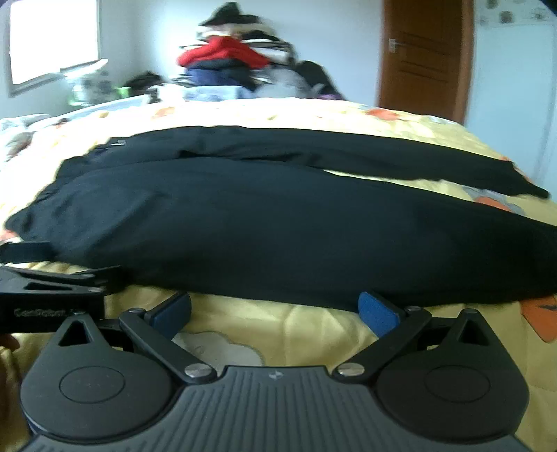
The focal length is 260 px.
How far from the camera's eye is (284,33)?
6.441 feet

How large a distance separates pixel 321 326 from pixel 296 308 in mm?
19

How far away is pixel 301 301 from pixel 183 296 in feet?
0.225

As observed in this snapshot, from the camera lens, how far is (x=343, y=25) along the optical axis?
1.814m

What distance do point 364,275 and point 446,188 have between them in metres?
0.200

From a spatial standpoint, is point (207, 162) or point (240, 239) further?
point (207, 162)

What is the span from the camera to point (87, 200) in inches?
8.97

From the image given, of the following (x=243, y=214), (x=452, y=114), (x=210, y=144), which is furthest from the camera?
(x=452, y=114)

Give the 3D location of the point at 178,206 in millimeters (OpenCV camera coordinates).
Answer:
(-81, -23, 206)

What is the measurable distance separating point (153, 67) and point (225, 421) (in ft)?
10.987

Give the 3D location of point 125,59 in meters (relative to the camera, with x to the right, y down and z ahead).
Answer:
(-1.728, -2.010, 2.128)

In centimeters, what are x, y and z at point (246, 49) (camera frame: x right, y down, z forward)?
(-22.9, -144.0, 165.7)

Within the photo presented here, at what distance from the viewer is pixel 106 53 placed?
185.8 cm

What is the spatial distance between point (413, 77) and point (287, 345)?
8.938 feet

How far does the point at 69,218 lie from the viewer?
0.211m

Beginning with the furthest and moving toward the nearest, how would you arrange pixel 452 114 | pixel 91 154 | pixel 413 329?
1. pixel 452 114
2. pixel 91 154
3. pixel 413 329

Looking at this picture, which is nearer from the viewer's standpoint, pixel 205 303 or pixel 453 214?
pixel 205 303

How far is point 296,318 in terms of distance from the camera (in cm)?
14.2

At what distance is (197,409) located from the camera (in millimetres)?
41

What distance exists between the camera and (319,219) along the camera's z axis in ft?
0.638

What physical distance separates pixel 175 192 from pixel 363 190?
0.168 metres

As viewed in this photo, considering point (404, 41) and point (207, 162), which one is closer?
point (207, 162)

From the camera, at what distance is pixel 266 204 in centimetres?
20.7
